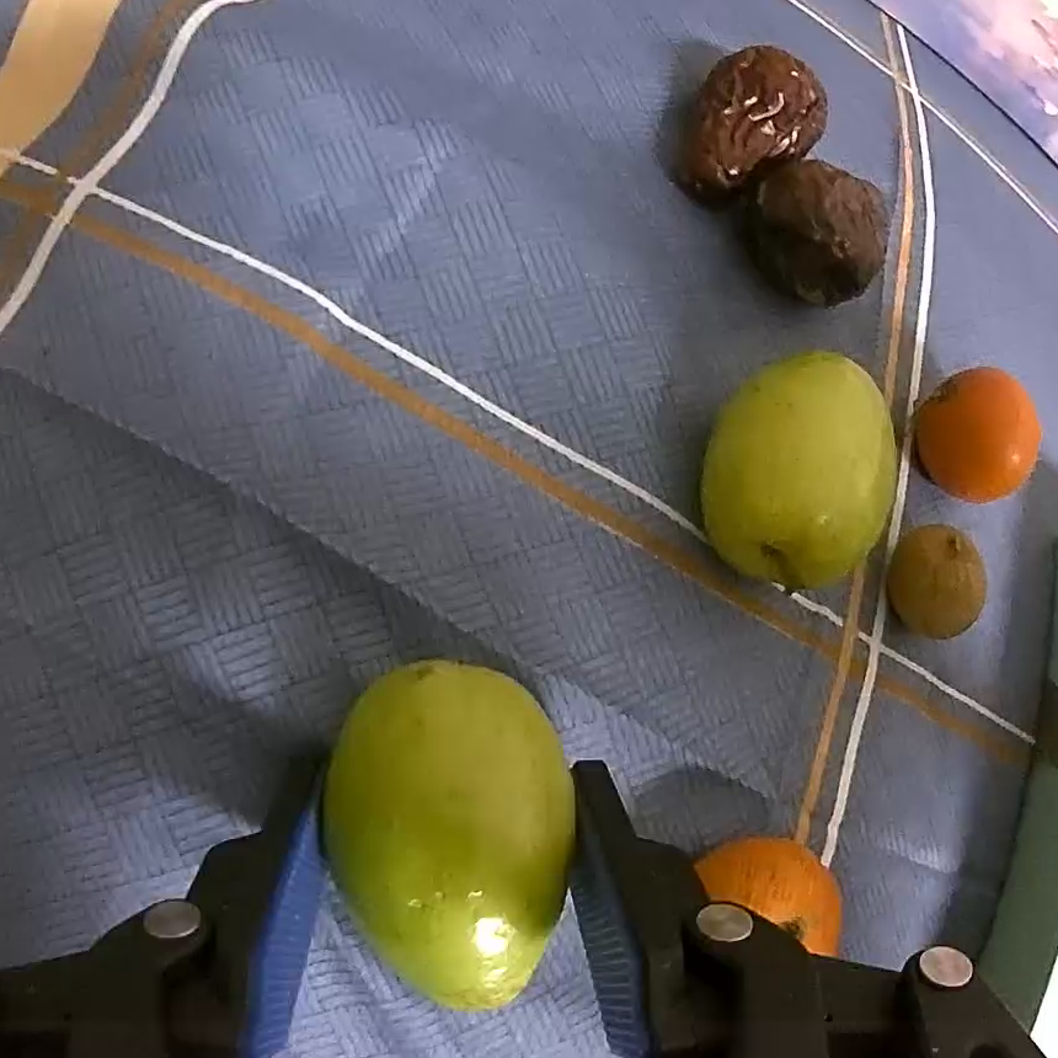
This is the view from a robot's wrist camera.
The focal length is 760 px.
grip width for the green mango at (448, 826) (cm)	3.7
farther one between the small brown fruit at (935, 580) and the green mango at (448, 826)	small brown fruit
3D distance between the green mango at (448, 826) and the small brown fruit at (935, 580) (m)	0.125
